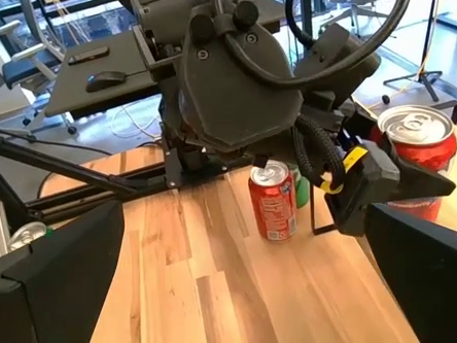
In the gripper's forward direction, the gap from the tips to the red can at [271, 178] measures 331 mm.
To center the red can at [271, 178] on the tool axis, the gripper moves 58 mm to the right and 136 mm down.
